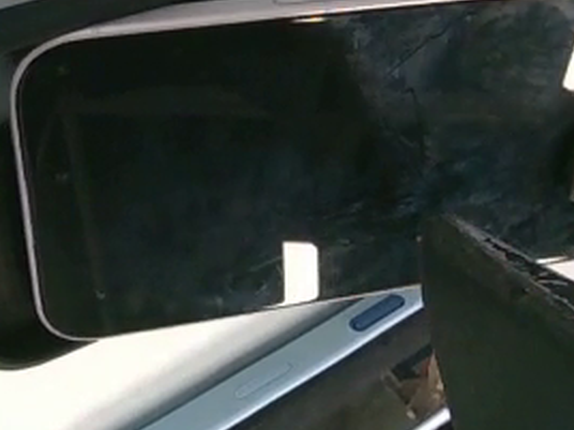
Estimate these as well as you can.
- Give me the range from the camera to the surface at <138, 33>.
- 0.134 m or so.
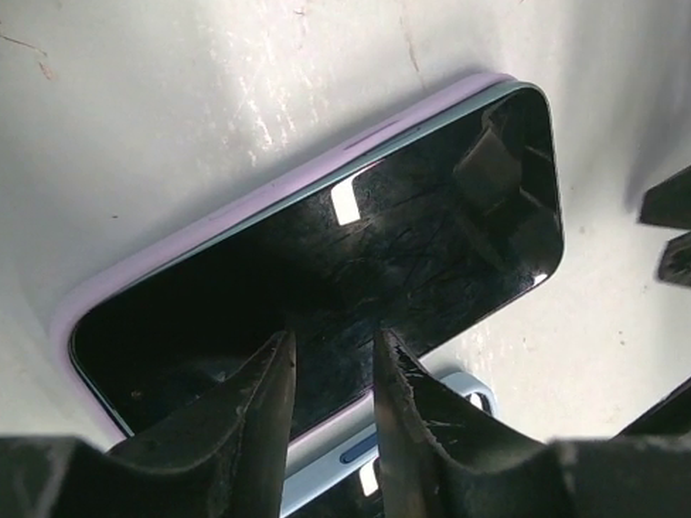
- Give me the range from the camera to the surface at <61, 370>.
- 0.137 m or so.
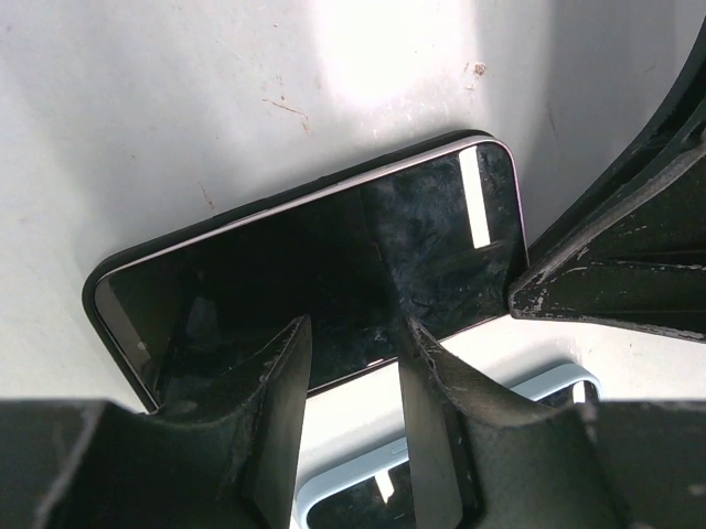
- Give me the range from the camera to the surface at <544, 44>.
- 0.156 m or so.
